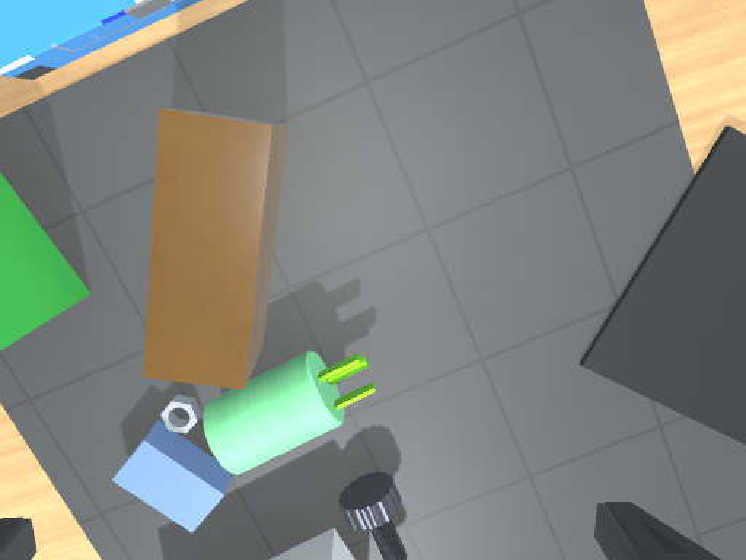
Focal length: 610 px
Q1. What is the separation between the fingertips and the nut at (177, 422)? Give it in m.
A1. Around 0.147 meters, I'd say.

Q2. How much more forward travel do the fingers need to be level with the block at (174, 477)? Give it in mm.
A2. The block at (174, 477) is 111 millimeters ahead.

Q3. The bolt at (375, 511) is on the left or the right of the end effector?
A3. Right for the bolt at (375, 511).

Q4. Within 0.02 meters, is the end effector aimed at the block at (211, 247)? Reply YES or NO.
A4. NO.

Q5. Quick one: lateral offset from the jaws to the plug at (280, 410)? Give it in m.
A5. Something like 0.020 meters left.

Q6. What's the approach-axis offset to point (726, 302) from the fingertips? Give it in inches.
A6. Approximately 4.9 inches.

